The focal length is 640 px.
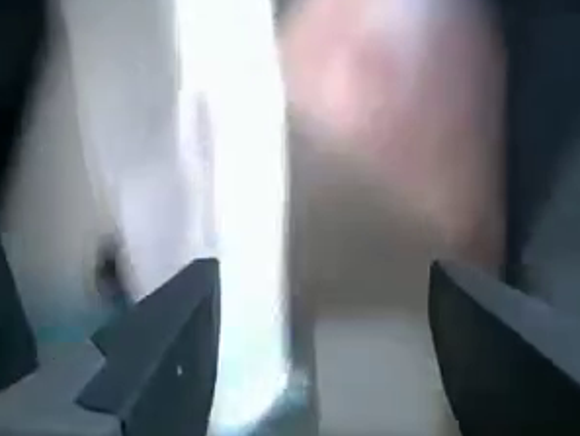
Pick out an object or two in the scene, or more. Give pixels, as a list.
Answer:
- blurred pale pouch [235, 120]

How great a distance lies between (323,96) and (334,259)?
64 mm

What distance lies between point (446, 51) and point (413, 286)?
97 millimetres

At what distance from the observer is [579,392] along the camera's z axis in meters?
0.066

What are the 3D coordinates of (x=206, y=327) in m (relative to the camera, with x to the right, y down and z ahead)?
(-0.012, 0.015, 0.089)

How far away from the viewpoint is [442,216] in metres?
0.251

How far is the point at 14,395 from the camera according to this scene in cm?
6.2

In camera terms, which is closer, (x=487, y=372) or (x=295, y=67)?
(x=487, y=372)

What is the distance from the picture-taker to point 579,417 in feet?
0.216

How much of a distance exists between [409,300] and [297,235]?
5.0 cm

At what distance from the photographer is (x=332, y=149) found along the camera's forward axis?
0.249 m

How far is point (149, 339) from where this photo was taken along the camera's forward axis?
74 mm

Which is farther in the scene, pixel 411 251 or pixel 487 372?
pixel 411 251

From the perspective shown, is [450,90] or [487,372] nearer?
[487,372]

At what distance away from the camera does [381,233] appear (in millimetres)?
248

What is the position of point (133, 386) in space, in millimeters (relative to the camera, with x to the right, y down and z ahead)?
(-16, 17, 64)

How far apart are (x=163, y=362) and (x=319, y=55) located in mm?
201

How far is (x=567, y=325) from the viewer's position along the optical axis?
0.263 ft
